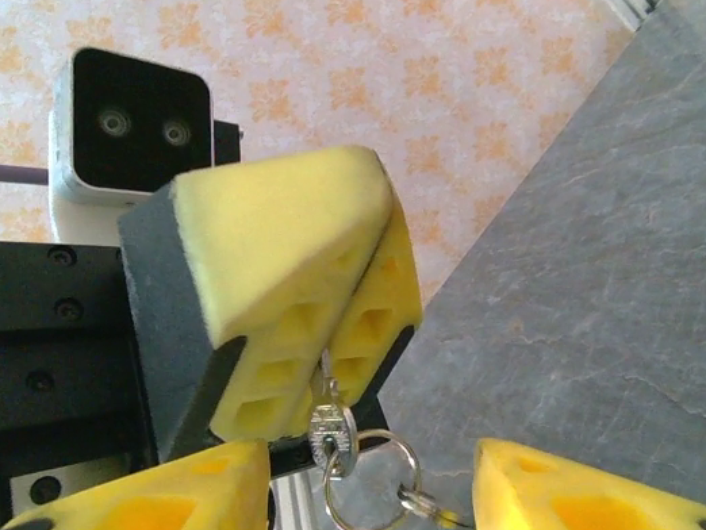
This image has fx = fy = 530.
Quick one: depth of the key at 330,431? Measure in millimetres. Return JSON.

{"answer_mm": 120}

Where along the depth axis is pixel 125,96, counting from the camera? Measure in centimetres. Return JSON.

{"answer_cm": 15.7}

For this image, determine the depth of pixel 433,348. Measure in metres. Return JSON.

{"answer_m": 0.547}

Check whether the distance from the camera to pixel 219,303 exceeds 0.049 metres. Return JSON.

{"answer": true}

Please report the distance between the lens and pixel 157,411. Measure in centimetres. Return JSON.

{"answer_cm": 10.8}

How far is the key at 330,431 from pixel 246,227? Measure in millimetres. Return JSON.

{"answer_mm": 54}

